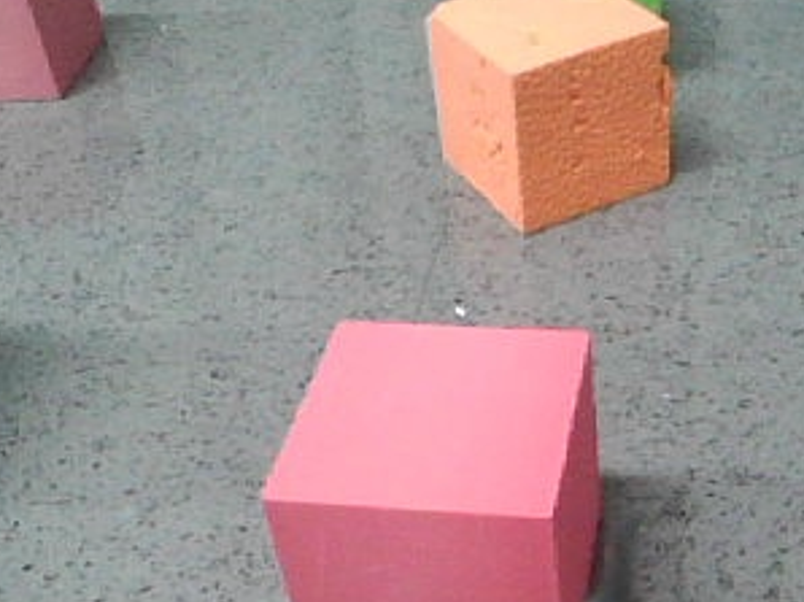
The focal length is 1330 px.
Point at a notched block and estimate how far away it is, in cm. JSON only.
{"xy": [546, 66], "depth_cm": 41.6}
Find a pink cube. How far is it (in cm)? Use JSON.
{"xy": [433, 498], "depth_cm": 27.2}
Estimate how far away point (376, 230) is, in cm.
45.7
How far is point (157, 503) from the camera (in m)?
0.361
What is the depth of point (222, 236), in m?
0.461
